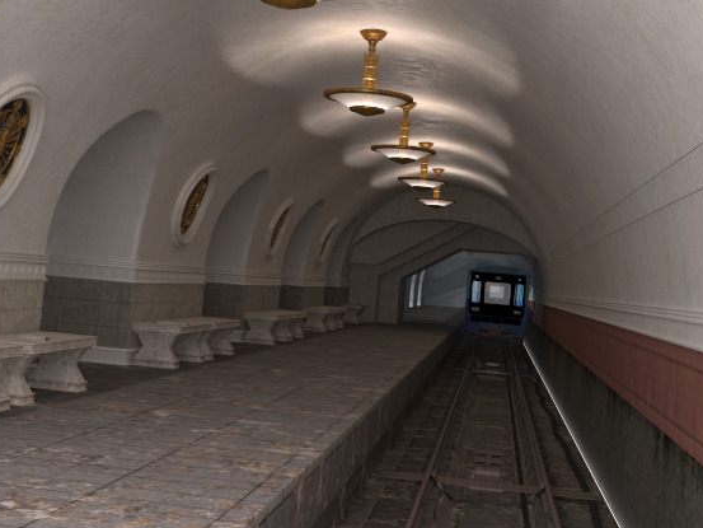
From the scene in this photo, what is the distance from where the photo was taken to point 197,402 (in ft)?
34.1

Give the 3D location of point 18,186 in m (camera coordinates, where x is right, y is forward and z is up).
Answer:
(-2.93, 9.84, 0.68)

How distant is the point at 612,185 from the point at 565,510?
11.8 feet

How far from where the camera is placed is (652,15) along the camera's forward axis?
632cm

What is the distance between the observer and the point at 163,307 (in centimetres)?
1476

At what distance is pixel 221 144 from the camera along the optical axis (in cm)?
1489

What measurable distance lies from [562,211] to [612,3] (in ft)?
36.4

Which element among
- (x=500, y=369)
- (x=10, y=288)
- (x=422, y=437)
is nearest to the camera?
(x=10, y=288)

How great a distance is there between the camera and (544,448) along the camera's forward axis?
17.0 m

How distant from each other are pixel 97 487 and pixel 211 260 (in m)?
13.4

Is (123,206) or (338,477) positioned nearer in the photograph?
(338,477)

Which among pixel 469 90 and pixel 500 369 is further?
pixel 500 369

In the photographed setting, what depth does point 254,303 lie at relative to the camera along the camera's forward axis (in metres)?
20.4

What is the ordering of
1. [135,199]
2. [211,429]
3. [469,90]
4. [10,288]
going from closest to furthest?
1. [211,429]
2. [10,288]
3. [135,199]
4. [469,90]

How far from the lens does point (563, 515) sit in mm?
11984

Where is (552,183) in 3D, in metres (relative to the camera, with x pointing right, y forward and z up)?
(3.03, 17.03, 1.21)

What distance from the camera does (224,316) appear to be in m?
19.4

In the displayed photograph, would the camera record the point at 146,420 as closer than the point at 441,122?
Yes

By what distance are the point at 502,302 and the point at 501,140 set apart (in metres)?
21.8

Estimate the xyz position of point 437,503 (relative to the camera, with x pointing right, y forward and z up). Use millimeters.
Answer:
(905, 12070, -2500)

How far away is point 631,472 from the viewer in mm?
11135

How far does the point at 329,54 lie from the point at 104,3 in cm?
480

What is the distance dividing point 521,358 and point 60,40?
3216 cm
